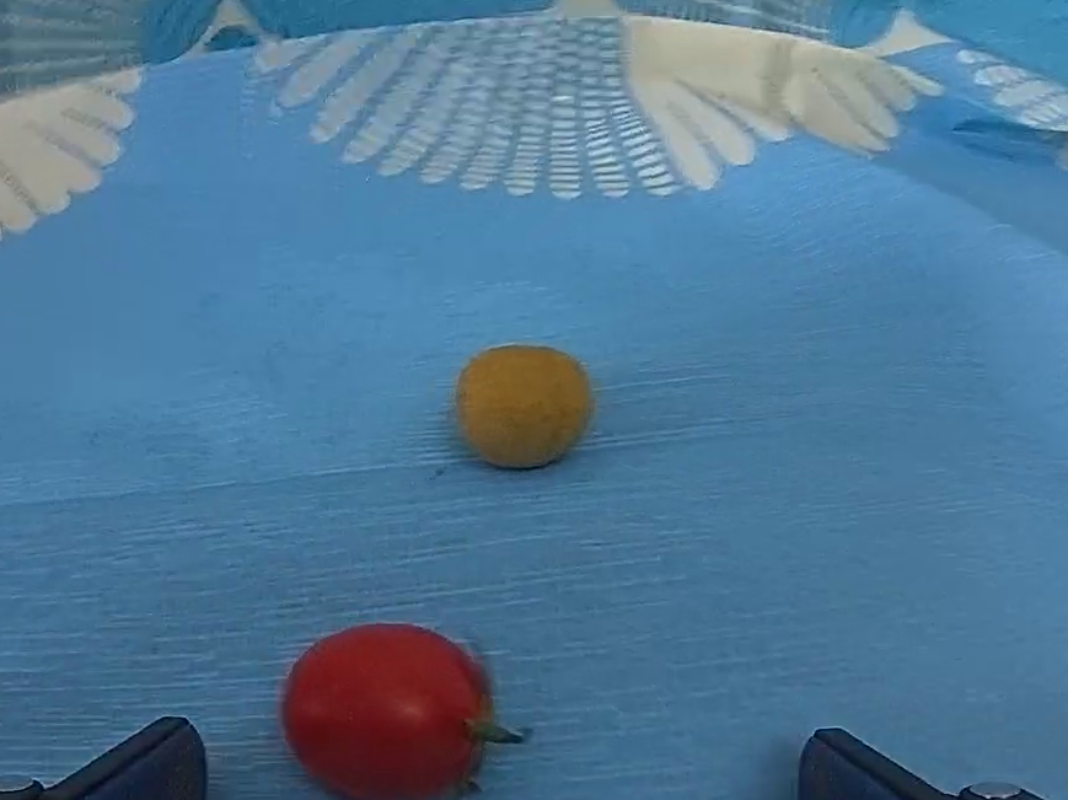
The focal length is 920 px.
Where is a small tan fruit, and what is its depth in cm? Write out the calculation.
Position in the image: (524, 404)
Opposite edges: (456, 407), (592, 407)
Span in the image = 592 − 456 = 136 px
Actual span ≈ 2.7 cm
Depth = focal length × actual span ÷ span in the image = 920 × 2.7 ÷ 136 = 18.3 cm
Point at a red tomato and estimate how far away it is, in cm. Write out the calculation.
Position in the image: (387, 709)
Opposite edges: (301, 762), (483, 669)
Span in the image = √((483 − 301)² + (762 − 669)²) = 204 px
Actual span ≈ 3.2 cm
Depth = focal length × actual span ÷ span in the image = 920 × 3.2 ÷ 204 = 14.4 cm
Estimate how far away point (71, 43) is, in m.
0.309
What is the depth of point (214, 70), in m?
0.307
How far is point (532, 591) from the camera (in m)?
0.168
